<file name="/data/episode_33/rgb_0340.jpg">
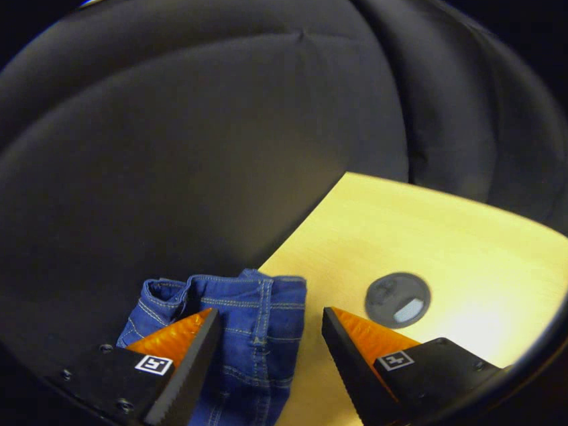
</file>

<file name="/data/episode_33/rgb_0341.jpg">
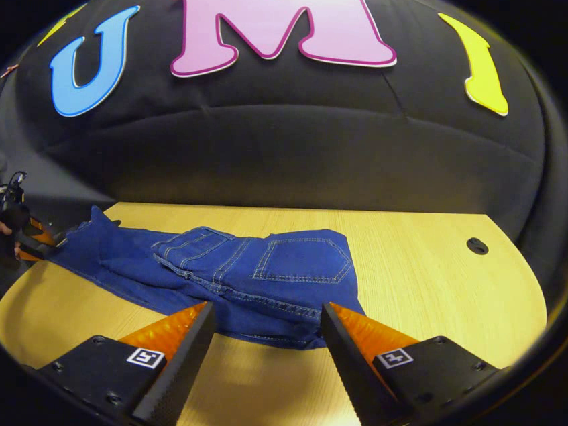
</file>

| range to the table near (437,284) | 24.0 centimetres |
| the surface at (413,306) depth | 21.6 centimetres |
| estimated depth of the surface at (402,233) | 35.6 centimetres |
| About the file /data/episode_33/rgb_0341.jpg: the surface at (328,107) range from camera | 29.2 centimetres |
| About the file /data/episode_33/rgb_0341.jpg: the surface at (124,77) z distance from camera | 23.8 centimetres |
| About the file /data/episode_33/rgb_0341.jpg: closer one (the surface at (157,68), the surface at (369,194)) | The surface at (157,68) |
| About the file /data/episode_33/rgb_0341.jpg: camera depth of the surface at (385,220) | 39.8 centimetres |
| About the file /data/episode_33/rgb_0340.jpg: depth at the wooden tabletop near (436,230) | 18.8 centimetres |
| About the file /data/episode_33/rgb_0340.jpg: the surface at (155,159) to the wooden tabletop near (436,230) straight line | 28.0 centimetres |
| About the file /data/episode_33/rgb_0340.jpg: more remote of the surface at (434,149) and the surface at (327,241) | The surface at (434,149) |
